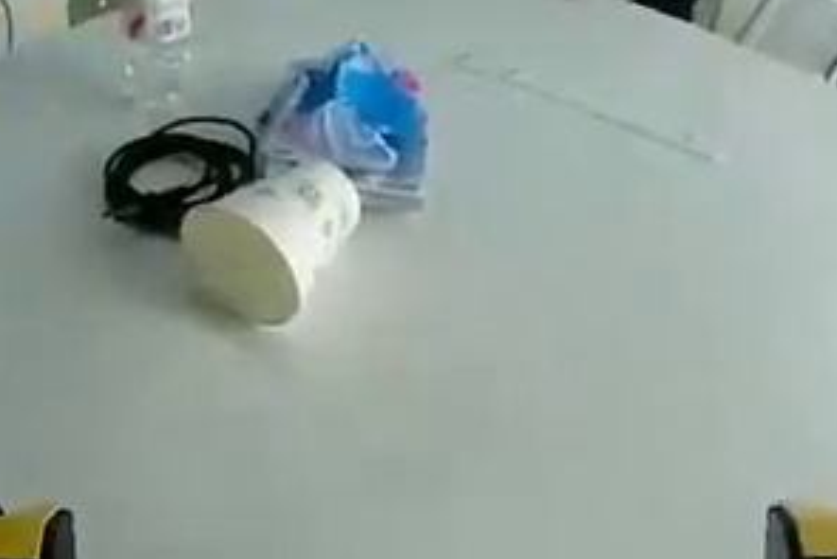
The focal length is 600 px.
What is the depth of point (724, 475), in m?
0.262
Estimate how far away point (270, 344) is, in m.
0.299
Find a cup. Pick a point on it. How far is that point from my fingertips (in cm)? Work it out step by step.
Where the fingertips would meet: pixel (463, 505), depth ≈ 12.8 cm
Cup: pixel (256, 242), depth ≈ 27.8 cm
Ahead = object depth - fingertip depth = 27.8 - 12.8 = 15.0 cm
Right of the fingertips ≈ -8.5 cm
Down from the fingertips ≈ -6.4 cm
Total distance = sqrt(ahead^2 + right^2 + down^2) = sqrt(15.0^2 + (-8.5)^2 + (-6.4)^2) = 18.4 cm
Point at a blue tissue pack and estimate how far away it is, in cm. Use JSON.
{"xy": [344, 112], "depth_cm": 39.1}
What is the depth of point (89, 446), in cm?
23.5
